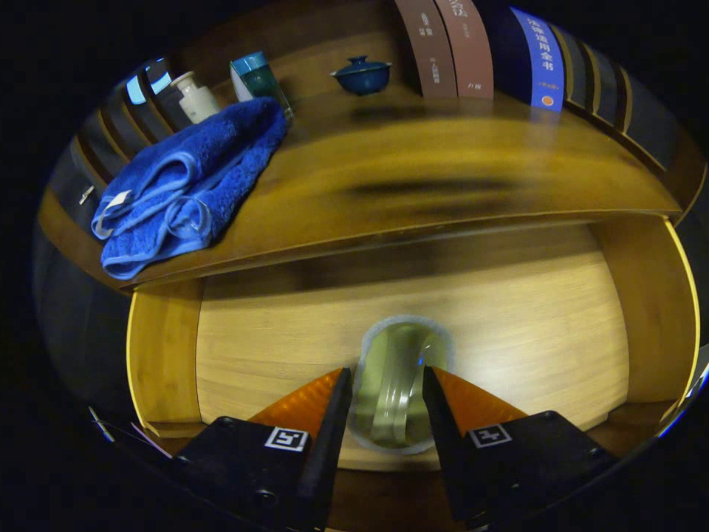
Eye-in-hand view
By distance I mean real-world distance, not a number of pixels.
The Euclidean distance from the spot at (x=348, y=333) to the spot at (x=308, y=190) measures 14.3 centimetres.
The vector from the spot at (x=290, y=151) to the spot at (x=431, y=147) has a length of 10.7 centimetres.
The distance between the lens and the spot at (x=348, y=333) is 20.9 centimetres.
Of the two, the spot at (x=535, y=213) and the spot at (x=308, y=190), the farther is the spot at (x=308, y=190).
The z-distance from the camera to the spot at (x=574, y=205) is 7.9 centimetres.
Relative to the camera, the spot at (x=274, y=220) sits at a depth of 12.5 centimetres.
